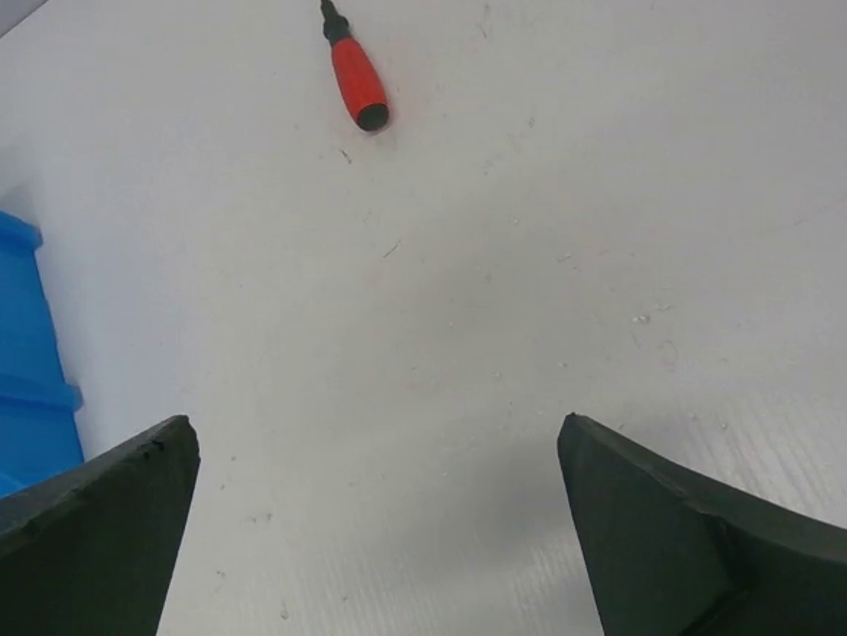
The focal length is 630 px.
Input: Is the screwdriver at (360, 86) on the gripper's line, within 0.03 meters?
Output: no
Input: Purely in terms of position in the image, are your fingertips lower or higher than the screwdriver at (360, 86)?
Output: In the image, the fingertips appear lower than the screwdriver at (360, 86).
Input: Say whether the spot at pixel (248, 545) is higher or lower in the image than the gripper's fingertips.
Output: In the image, the spot at pixel (248, 545) appears lower than the gripper's fingertips.
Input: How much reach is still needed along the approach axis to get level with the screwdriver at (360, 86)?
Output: 24.4 centimeters more.
